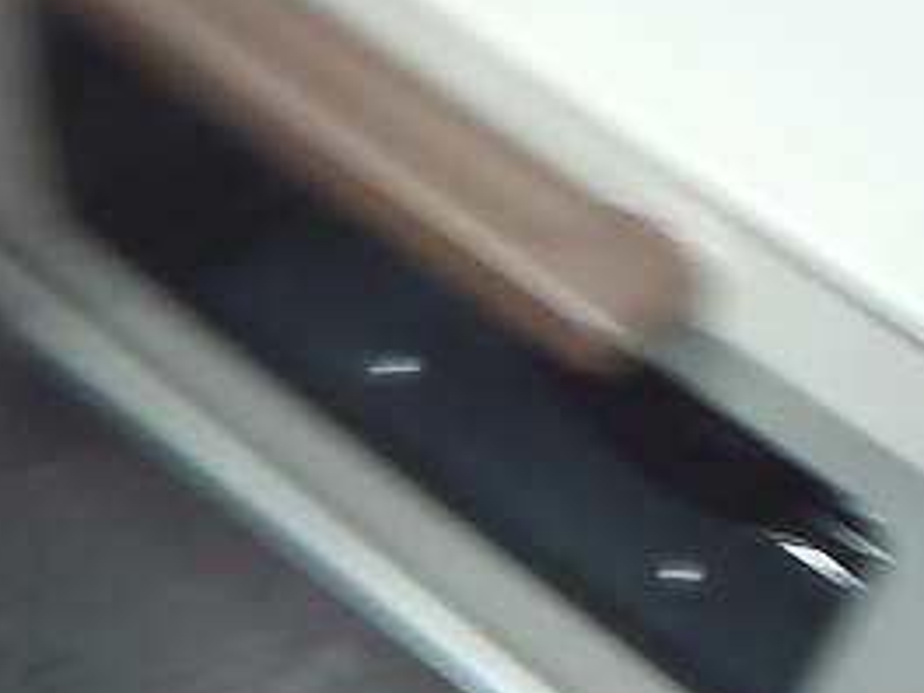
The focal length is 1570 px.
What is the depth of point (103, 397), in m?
0.425
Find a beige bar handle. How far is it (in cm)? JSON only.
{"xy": [561, 264], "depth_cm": 23.6}
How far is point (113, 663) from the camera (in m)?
0.394
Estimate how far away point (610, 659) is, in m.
0.354
